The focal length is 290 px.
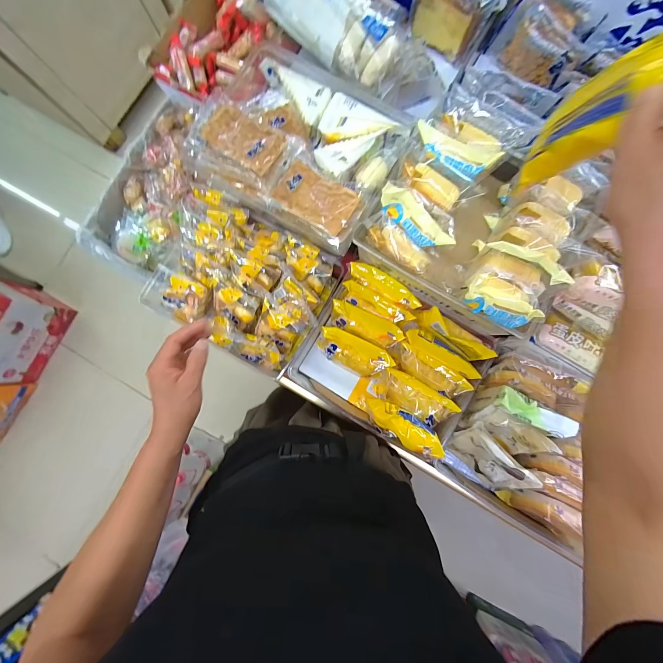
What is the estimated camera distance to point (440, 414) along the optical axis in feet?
1.69

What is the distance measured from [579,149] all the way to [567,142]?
0.041 ft

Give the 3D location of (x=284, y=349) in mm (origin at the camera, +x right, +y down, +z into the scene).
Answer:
(-90, 34, 564)

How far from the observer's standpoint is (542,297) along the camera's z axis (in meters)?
0.44

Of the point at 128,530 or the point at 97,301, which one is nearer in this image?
the point at 128,530

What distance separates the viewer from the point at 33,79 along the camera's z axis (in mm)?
1111

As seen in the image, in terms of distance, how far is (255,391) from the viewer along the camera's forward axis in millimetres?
1364

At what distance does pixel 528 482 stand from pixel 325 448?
358 mm

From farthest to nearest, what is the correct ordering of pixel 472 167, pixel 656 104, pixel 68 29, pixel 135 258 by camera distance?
pixel 68 29
pixel 135 258
pixel 472 167
pixel 656 104

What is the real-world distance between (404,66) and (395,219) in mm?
276

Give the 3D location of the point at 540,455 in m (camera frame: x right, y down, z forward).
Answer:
(0.350, 0.207, 0.489)

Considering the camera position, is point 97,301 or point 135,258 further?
point 97,301

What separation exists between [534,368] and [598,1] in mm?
546

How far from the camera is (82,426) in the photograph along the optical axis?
5.540 feet

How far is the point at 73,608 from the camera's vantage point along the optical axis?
0.839ft

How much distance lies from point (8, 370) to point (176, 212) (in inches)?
48.17

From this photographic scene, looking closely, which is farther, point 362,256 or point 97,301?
point 97,301

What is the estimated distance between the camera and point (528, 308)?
38.5cm

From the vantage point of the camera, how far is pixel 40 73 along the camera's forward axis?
111.1cm

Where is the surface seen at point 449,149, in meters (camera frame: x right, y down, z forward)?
(0.167, -0.257, 0.414)

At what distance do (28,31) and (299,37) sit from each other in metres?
1.29

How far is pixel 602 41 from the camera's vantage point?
45.7 centimetres

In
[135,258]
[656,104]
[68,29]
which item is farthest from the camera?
[68,29]
